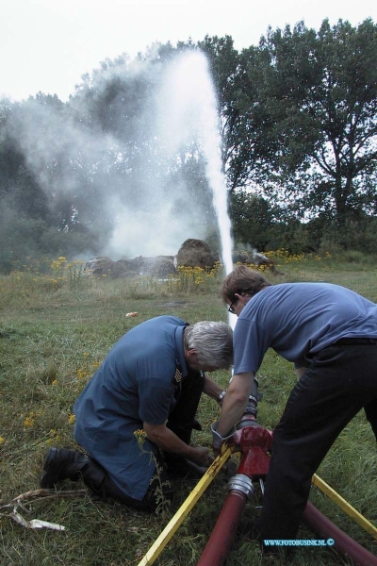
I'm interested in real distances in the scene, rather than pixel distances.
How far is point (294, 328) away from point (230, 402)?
46 centimetres

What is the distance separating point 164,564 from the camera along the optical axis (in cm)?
195

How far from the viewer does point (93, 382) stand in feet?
8.08

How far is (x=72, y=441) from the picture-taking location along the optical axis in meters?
2.90

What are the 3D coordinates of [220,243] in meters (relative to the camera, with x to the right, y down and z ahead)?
(1.24, -1.54, 17.27)

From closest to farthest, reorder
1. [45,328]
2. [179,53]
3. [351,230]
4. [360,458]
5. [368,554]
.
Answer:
[368,554], [360,458], [45,328], [351,230], [179,53]

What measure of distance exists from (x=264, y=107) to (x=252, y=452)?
1897 cm

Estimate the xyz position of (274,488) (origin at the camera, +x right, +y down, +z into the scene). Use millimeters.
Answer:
(375, 891, 1906)

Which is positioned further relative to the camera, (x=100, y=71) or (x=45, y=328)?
(x=100, y=71)

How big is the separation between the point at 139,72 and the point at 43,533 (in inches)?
883

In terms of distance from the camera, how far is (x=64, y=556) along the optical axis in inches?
78.2

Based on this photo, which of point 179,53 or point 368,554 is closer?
point 368,554

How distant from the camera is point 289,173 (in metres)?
18.9

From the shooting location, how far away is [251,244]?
63.9 ft

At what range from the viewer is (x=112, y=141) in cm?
2202

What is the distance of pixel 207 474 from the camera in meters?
2.12

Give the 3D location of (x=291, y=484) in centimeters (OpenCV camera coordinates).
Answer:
(44, 86, 188)

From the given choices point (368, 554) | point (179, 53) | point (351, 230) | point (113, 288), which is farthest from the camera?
point (179, 53)

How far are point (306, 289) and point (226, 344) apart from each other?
0.47m

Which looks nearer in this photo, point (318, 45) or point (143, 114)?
point (318, 45)

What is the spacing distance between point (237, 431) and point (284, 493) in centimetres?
38

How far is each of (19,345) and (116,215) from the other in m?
17.8

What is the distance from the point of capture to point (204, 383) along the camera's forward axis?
272 cm
